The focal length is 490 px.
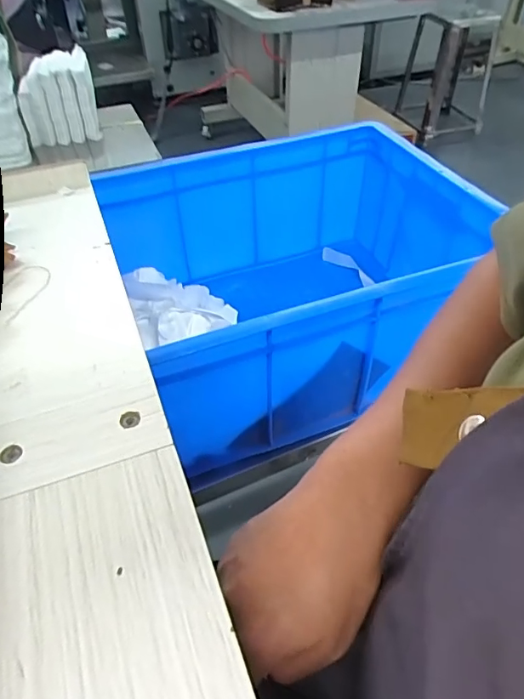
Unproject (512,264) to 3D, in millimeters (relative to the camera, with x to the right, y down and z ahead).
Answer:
(140, -47, 275)

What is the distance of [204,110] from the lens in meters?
2.591

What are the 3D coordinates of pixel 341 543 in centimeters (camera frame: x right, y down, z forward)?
(4.1, 10.0, 25.3)

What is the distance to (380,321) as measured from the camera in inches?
19.42

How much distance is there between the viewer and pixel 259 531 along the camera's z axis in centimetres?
28.1

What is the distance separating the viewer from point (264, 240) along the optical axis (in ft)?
2.581

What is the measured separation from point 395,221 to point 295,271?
6.79 inches

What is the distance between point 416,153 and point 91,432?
0.560 meters

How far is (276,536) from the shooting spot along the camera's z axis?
0.269m

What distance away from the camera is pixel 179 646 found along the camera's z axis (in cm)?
21.0

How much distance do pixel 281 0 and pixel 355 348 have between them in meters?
1.531

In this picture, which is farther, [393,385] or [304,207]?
[304,207]

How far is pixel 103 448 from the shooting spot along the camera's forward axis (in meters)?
0.285

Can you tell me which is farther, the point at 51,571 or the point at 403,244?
the point at 403,244

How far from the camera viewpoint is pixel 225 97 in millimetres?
2548

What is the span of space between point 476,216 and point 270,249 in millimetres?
329

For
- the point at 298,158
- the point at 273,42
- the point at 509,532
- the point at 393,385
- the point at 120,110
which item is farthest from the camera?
the point at 273,42

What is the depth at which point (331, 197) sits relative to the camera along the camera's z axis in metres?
0.776

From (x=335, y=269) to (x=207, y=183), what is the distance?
0.253 m

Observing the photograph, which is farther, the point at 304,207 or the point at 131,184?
the point at 304,207

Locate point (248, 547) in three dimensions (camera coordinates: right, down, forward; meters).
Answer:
(-0.007, 0.111, 0.277)

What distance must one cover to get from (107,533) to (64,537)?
0.021 m

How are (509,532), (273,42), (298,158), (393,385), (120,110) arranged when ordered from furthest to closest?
1. (273,42)
2. (120,110)
3. (298,158)
4. (393,385)
5. (509,532)
